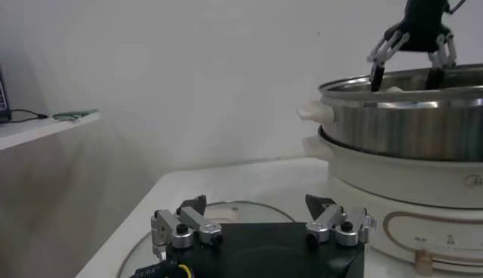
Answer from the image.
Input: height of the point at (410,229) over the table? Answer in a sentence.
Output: It's 64 millimetres up.
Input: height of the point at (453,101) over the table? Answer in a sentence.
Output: Its height is 214 millimetres.
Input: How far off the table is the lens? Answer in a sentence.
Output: The camera is at 273 millimetres.
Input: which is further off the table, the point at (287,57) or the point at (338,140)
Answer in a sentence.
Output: The point at (287,57) is higher.
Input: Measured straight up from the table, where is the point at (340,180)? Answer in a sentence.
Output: Its height is 95 millimetres.
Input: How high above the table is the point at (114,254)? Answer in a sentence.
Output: It's 0 millimetres up.
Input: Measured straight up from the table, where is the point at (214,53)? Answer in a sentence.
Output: Its height is 311 millimetres.
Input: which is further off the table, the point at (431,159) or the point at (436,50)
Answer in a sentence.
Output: The point at (436,50) is higher.
